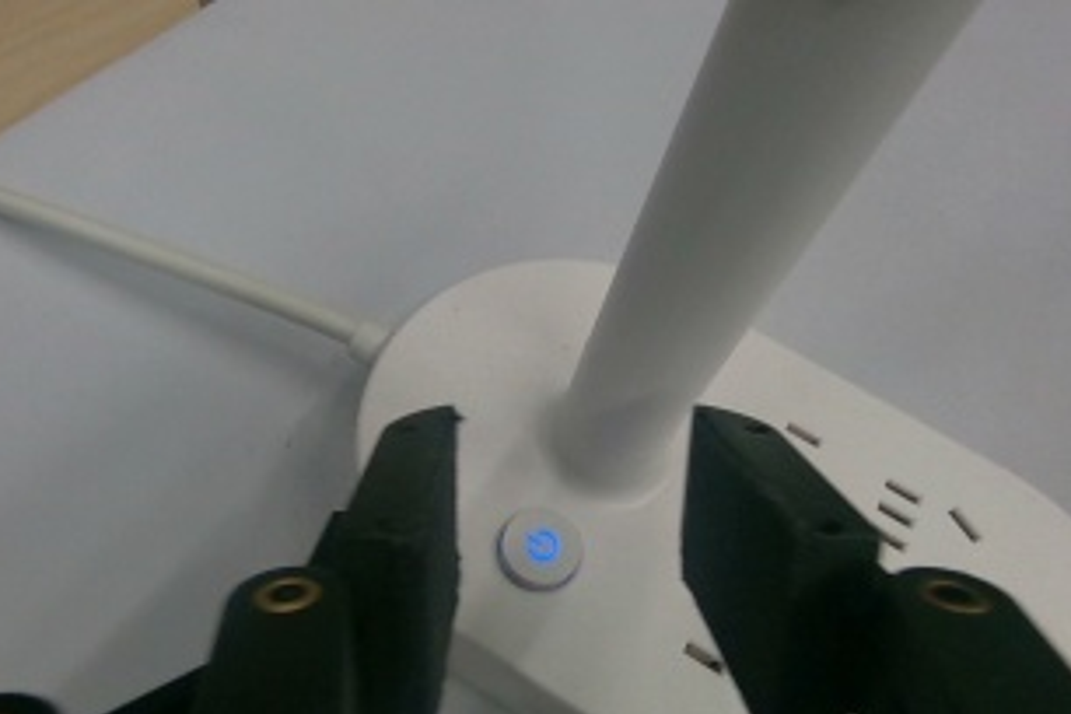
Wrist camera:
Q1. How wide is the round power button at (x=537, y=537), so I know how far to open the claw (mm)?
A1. 16 mm

